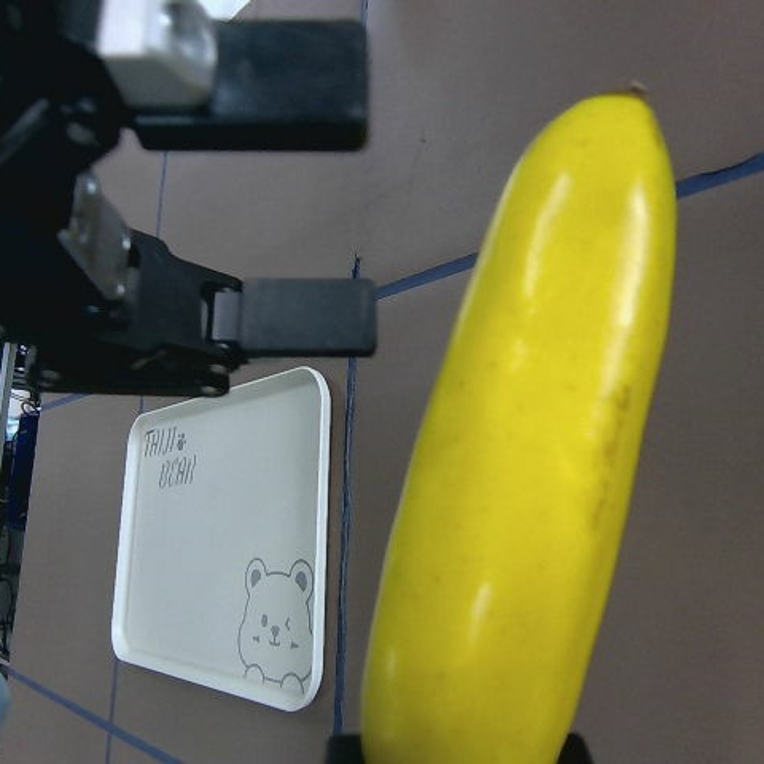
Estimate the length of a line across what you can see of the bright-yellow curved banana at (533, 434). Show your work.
Real span: about 3.6 cm
Opposite edges: (427, 410), (636, 459)
Span in pixels = sqrt((636 - 427)^2 + (459 - 410)^2) = 215 px
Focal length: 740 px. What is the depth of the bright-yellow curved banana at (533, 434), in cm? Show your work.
Depth = focal length * real span / span in pixels = 740 * 3.6 / 215 = 12.4 cm
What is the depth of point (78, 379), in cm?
25.3
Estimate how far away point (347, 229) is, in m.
0.612
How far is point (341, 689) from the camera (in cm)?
53.0
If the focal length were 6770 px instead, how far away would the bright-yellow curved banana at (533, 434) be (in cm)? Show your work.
Depth = focal length * real span / span in pixels = 6770 * 3.6 / 215 = 113.4 cm
